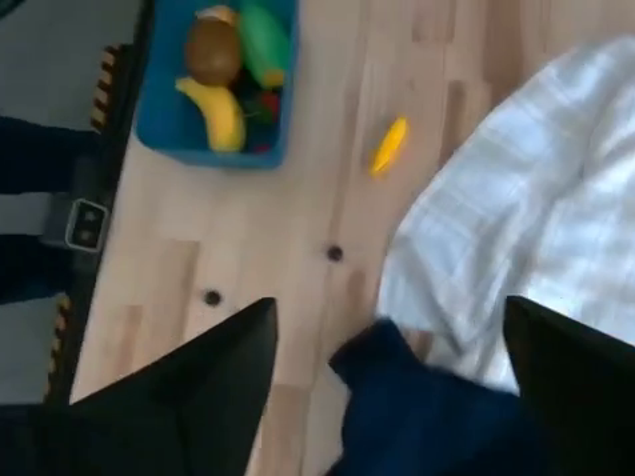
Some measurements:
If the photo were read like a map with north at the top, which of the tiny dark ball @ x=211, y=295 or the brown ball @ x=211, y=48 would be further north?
The brown ball.
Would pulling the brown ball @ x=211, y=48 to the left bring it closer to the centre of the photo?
No.
